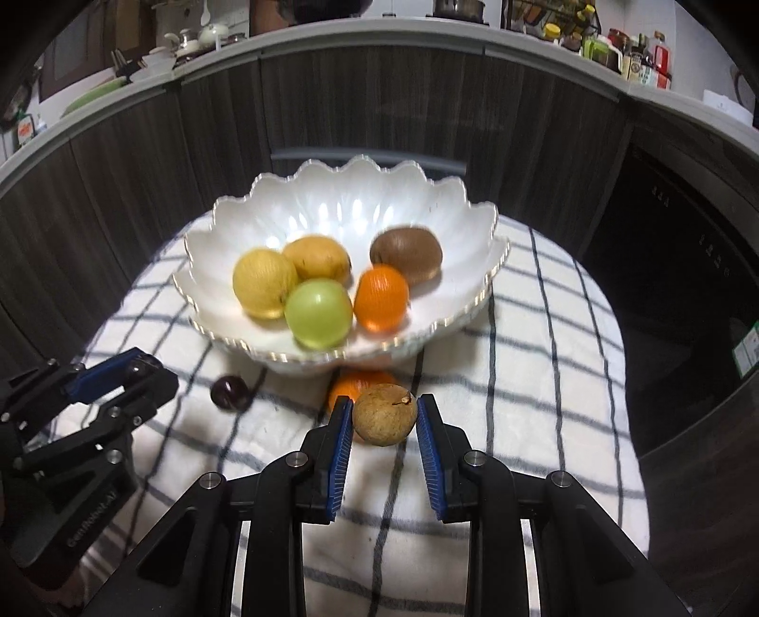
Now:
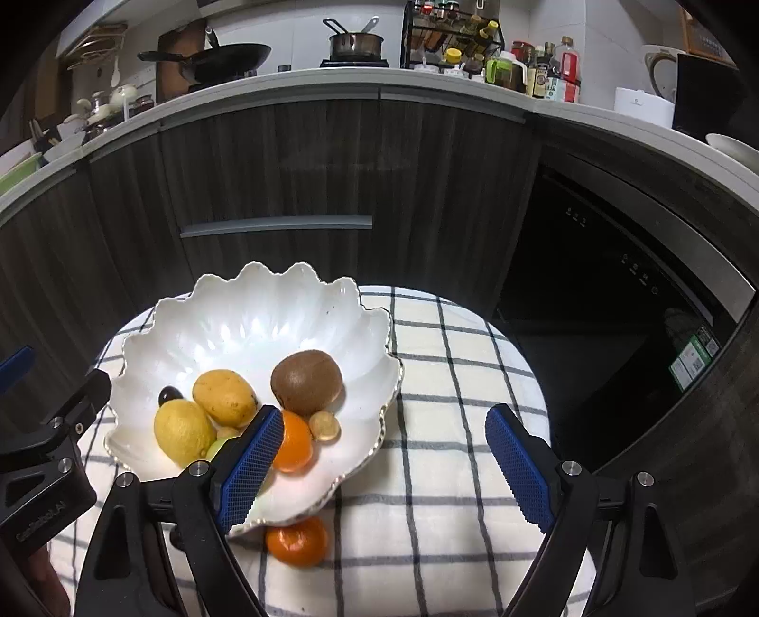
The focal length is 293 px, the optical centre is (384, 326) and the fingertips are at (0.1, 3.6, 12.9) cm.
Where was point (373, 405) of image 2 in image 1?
[470, 283]
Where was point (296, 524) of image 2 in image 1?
[373, 370]
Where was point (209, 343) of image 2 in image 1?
[303, 220]
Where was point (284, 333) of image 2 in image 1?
[385, 219]
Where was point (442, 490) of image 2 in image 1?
[525, 389]
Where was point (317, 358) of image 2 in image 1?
[422, 232]
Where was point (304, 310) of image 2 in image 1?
[408, 203]
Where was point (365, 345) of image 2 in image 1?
[467, 236]
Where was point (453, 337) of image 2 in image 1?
[544, 262]
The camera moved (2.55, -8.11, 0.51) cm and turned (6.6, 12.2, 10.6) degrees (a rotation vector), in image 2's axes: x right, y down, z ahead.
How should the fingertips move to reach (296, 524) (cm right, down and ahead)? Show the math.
In image 1: (373, 370)
Lens distortion: too large to triangulate
Depth by eye: about 16.0 cm
Right of the camera: about -6.0 cm
Down from the camera: about 13.6 cm
From the fingertips = (right, down, depth) - fingertips = (-6.0, 13.6, 16.0) - (0.1, 3.6, 12.9) = (-6.1, 10.0, 3.1) cm
If I closed now, would that point be between the fingertips? no
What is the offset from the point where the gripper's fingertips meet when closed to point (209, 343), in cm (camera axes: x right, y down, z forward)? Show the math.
In image 1: (303, 220)
Lens distortion: too large to triangulate
Depth by eye: about 29.8 cm
Right of the camera: about -20.5 cm
Down from the camera: about 2.0 cm
From the fingertips = (right, down, depth) - fingertips = (-20.5, 2.0, 29.8) - (0.1, 3.6, 12.9) = (-20.6, -1.6, 16.9) cm
If I closed now, would that point be between the fingertips? no
